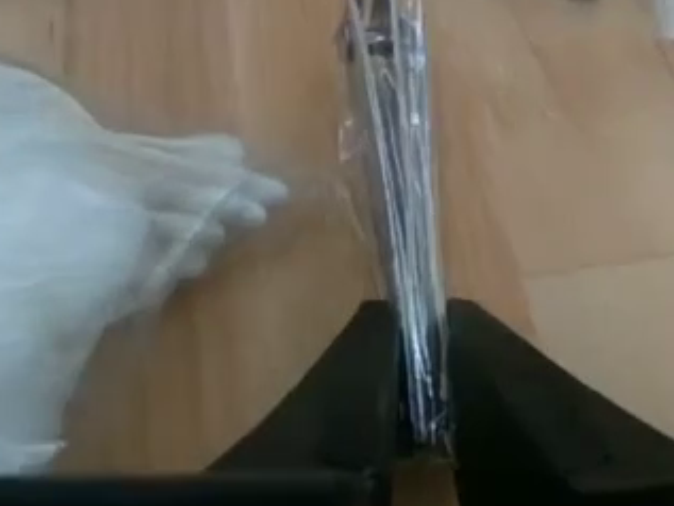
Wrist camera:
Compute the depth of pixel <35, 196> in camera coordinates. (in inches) Approximately 3.7 in.
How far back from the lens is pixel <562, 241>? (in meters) Approximately 0.102 m.
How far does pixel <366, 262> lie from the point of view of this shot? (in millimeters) Approximately 102 mm.
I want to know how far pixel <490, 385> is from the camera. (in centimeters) Approximately 7.7 cm.
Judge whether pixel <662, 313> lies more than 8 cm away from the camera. Yes.
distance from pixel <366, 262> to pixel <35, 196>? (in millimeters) Approximately 47 mm.
